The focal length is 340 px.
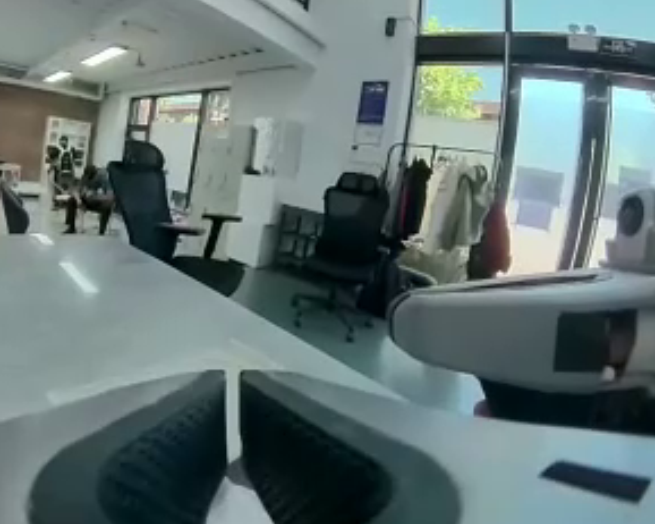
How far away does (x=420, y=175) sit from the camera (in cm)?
305.4

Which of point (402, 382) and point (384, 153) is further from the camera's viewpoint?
point (384, 153)

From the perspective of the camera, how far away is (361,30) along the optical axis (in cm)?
325.1

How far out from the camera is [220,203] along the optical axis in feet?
12.862

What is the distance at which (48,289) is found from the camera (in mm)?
552

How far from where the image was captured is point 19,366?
0.335 meters

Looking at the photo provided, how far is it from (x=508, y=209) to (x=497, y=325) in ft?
11.417

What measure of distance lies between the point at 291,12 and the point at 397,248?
250.1 centimetres

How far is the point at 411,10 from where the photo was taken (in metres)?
3.010

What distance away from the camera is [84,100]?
4.066 metres

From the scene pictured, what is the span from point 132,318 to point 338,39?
3836 mm

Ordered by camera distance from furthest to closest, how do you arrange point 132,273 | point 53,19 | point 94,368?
point 53,19 → point 132,273 → point 94,368

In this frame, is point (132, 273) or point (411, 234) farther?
point (411, 234)

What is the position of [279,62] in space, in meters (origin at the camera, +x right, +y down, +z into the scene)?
(-0.480, -2.411, 3.708)

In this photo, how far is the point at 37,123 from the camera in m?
3.756

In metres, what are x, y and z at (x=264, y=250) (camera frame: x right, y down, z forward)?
(-0.674, -0.115, 3.666)

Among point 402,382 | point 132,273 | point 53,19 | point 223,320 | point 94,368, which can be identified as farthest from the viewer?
point 53,19

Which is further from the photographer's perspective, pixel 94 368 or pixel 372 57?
pixel 372 57

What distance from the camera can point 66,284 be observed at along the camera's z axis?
598 mm

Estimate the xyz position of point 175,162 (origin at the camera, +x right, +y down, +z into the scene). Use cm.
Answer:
(-239.4, -159.0, 493.6)

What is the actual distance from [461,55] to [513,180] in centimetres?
129.7

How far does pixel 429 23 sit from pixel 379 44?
1.962 feet

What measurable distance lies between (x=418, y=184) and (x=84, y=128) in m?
4.958
